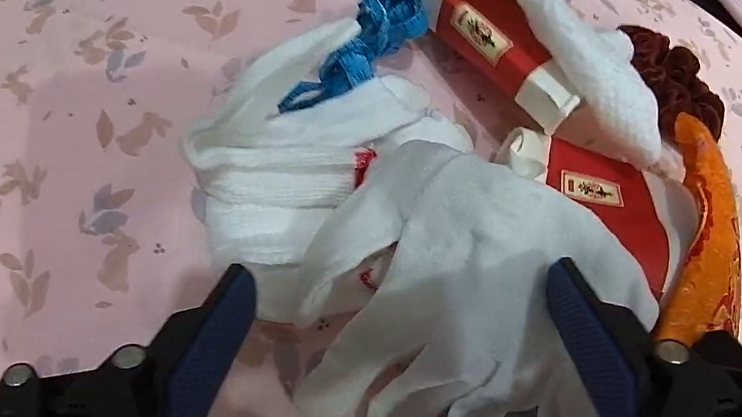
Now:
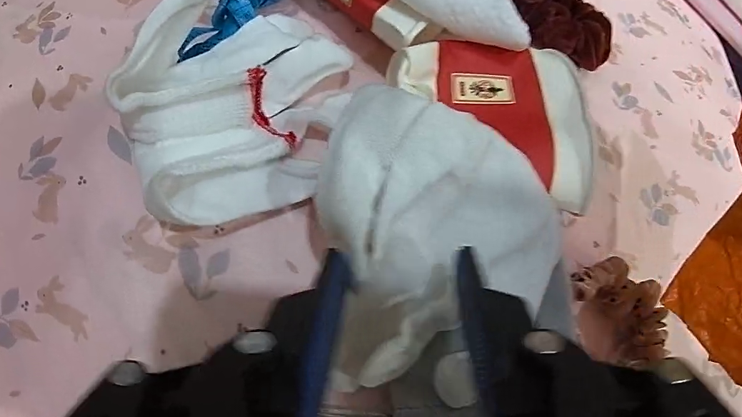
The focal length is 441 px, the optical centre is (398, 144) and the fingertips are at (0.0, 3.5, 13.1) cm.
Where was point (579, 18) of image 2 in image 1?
[696, 99]
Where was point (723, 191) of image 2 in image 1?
out of view
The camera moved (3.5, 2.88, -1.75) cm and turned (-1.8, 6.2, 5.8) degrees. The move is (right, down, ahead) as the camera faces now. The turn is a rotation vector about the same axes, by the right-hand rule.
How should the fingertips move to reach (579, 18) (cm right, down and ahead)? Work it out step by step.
Match in image 1: (696, 99)
Lens distortion: too large to triangulate
Depth ≈ 24.8 cm
Right of the camera ≈ 11.2 cm
Down from the camera ≈ -7.8 cm
Offset = (right, down, depth) − fingertips = (11.2, -7.8, 24.8) − (0.0, 3.5, 13.1) = (11.2, -11.3, 11.7) cm
Between the fingers? no
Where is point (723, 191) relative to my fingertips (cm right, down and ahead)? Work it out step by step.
Match in image 1: out of view, so can't triangulate
Depth ≈ 24.1 cm
Right of the camera ≈ 22.3 cm
Down from the camera ≈ 3.3 cm
Offset = (right, down, depth) − fingertips = (22.3, 3.3, 24.1) − (0.0, 3.5, 13.1) = (22.3, -0.2, 11.0) cm
Between the fingers? no
